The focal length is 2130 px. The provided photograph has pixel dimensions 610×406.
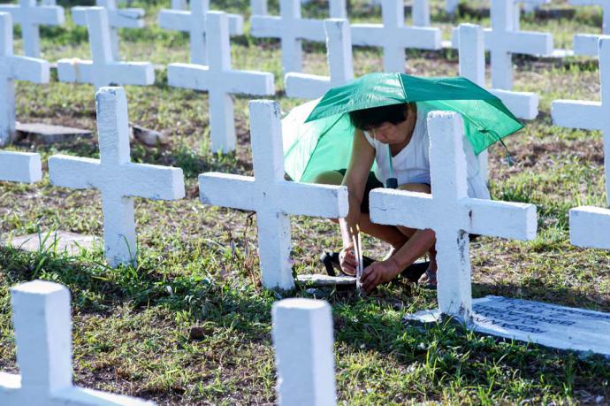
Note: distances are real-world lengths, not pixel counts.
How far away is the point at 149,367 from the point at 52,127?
7.50 metres

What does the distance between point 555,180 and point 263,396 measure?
5193 mm

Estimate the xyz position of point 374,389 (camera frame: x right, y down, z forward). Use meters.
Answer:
(0.22, 0.58, 6.66)

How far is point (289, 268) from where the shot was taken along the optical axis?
8.35 metres

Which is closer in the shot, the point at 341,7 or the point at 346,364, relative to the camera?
the point at 346,364

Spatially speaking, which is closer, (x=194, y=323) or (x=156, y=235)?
(x=194, y=323)

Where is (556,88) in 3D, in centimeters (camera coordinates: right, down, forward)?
(189, -86, 1603)

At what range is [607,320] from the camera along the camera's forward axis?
7.51 meters

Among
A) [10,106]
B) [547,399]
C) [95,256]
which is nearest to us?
[547,399]

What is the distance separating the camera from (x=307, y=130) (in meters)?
9.00

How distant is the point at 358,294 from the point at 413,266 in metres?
0.53

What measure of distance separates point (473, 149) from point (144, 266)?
1463 millimetres

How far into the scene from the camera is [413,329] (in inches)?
291

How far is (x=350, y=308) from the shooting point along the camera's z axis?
25.9ft

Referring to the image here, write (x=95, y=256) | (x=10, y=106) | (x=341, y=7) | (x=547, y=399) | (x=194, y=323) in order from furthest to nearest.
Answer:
1. (x=341, y=7)
2. (x=10, y=106)
3. (x=95, y=256)
4. (x=194, y=323)
5. (x=547, y=399)

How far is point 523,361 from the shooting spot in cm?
687

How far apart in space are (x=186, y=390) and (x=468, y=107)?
92.6 inches

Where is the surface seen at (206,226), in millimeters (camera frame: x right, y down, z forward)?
(-486, 118, 10492)

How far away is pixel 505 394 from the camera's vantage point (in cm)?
651

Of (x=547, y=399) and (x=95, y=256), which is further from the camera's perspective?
(x=95, y=256)

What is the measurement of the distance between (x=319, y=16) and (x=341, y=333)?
16.2 meters

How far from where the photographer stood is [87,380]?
701 cm

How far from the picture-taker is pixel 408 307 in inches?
314
